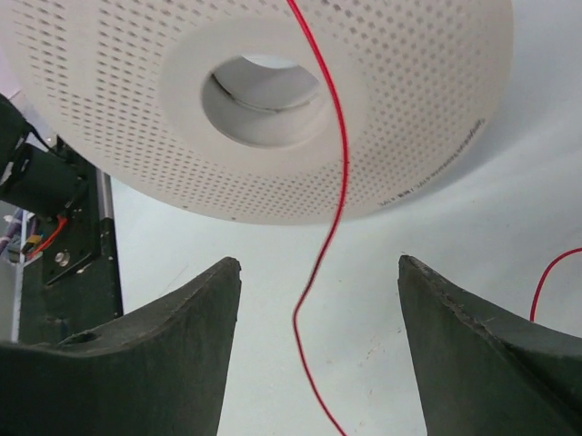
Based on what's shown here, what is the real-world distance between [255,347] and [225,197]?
115mm

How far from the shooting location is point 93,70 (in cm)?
15.4

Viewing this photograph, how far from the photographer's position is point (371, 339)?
0.240 metres

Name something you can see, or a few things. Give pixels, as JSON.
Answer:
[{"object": "cable", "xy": [334, 228]}]

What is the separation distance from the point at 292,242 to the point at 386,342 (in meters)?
0.103

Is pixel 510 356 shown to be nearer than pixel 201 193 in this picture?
Yes

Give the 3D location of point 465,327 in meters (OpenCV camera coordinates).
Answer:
(0.037, 0.023, 0.080)

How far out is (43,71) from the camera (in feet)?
0.508

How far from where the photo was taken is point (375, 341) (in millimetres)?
239

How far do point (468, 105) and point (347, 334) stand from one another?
155mm

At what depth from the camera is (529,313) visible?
0.205 m

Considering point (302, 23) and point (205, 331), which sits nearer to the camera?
point (205, 331)

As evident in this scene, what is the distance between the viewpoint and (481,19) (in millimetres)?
136

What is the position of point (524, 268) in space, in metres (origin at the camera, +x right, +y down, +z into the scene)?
(0.135, 0.029, 0.215)

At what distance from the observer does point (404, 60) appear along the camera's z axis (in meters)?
0.147

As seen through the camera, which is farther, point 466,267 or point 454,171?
point 454,171

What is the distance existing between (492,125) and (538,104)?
0.032m

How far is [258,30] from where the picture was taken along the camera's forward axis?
0.139 meters
